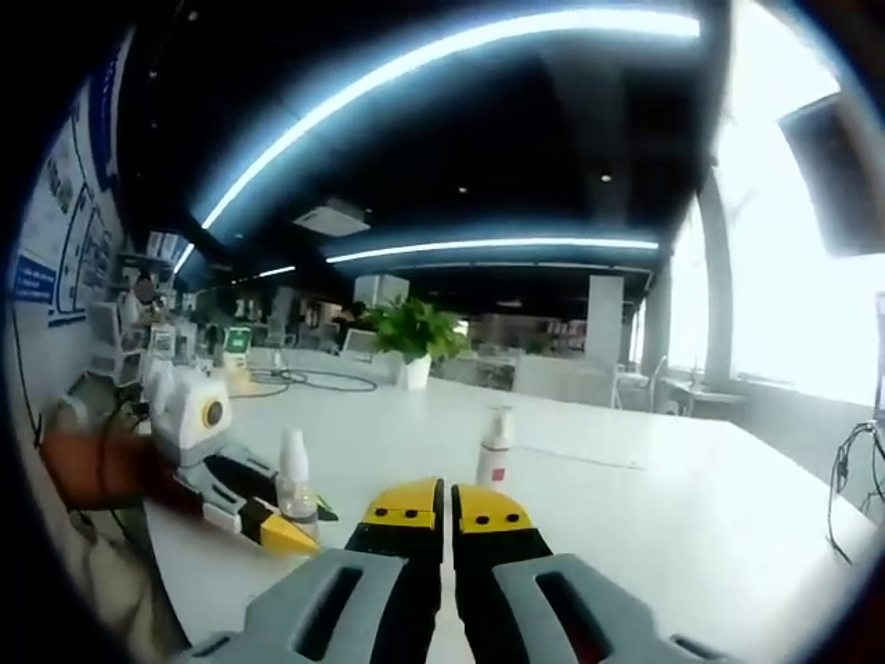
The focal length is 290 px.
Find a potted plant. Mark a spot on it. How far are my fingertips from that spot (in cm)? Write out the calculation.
Where the fingertips would meet: pixel (479, 460), depth ≈ 12.8 cm
Potted plant: pixel (412, 328), depth ≈ 93.4 cm
Ahead = object depth − fingertip depth = 93.4 − 12.8 = 80.6 cm
Right of the fingertips ≈ -14.6 cm
Down from the fingertips ≈ -9.5 cm
Total distance = √(ahead² + right² + down²) = √(80.6² + (-14.6)² + (-9.5)²) = 82.5 cm
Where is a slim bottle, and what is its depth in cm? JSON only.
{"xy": [296, 498], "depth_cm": 16.9}
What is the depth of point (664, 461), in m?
0.430
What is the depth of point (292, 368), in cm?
105.1
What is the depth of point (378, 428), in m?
0.548
